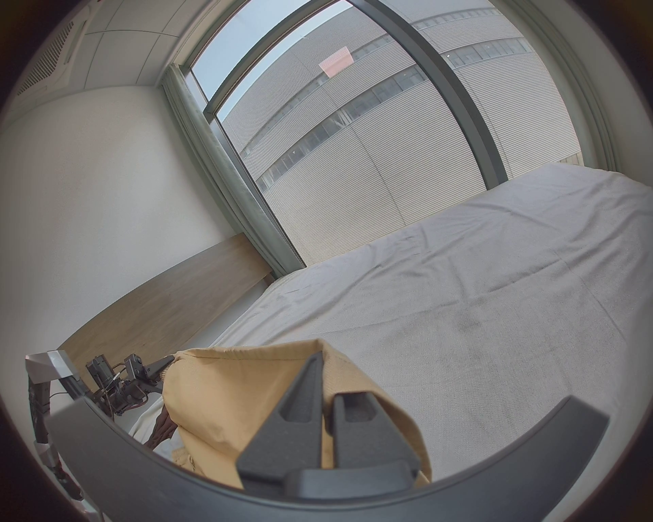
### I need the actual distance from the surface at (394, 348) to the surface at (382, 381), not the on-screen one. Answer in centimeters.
6.7 cm.

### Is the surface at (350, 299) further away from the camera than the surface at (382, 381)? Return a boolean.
True

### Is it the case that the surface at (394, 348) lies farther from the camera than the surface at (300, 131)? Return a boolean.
False

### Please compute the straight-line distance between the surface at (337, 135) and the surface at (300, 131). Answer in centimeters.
27.2 cm.

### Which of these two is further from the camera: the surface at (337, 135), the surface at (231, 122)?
The surface at (231, 122).

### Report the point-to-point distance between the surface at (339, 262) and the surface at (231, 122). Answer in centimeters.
147.4 cm.

